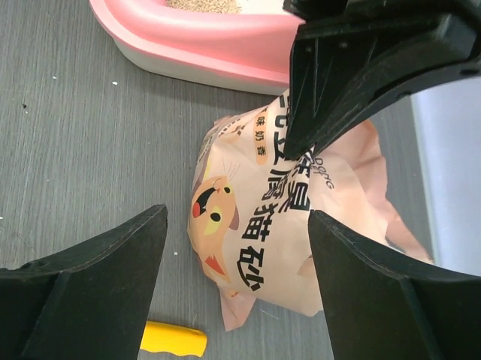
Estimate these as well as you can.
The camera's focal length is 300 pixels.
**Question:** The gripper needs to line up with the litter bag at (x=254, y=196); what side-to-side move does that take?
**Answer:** Right by 12 mm

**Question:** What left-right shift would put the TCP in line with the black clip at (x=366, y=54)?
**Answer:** Right by 67 mm

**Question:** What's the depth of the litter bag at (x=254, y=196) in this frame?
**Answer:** ~227 mm

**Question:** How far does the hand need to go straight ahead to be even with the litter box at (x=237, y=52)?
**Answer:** ~216 mm

